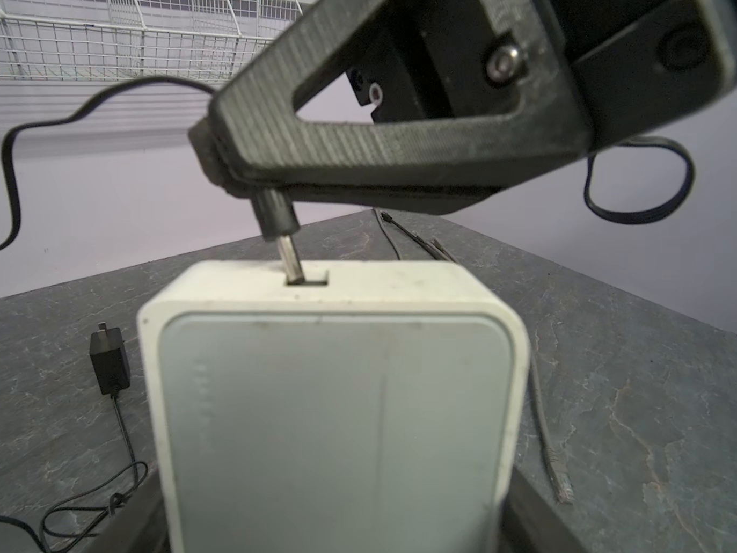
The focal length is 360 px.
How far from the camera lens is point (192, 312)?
60 mm

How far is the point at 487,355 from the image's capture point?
68 millimetres

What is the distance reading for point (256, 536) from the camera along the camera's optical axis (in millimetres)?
72

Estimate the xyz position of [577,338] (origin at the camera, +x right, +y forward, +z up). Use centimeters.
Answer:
(26.7, 51.4, -7.4)

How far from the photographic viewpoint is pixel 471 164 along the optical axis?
0.082m

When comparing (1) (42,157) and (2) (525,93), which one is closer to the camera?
(2) (525,93)

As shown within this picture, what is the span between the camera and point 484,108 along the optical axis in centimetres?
9.0

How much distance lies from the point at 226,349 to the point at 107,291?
0.546 meters

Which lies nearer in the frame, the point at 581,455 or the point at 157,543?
the point at 157,543

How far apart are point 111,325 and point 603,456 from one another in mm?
542

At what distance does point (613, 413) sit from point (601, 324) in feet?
0.580

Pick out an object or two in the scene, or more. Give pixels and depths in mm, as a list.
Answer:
- black wall adapter (108, 358): 325 mm
- switch (334, 417): 68 mm
- port (308, 278): 72 mm
- plug (275, 216): 71 mm

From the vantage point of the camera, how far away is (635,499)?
330 mm

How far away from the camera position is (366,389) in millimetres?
67

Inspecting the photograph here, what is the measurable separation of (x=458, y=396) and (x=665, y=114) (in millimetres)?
66

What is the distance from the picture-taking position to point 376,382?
67 mm

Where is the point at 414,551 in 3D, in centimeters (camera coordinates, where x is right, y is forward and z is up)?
(0.9, 7.7, -5.2)
